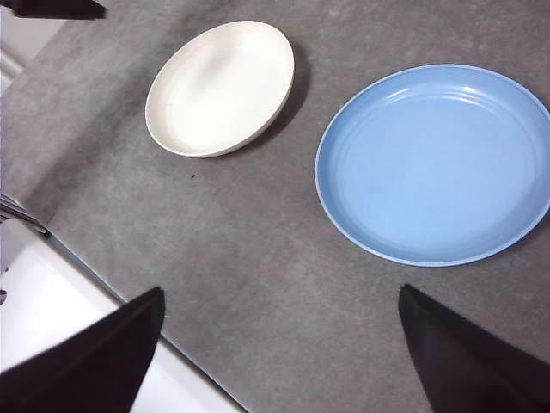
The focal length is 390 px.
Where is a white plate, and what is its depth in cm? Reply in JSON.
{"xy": [220, 90], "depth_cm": 49.6}
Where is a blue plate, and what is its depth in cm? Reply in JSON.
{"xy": [432, 163], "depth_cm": 35.5}
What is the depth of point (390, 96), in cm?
39.2
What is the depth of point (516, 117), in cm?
33.9
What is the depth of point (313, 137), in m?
0.42
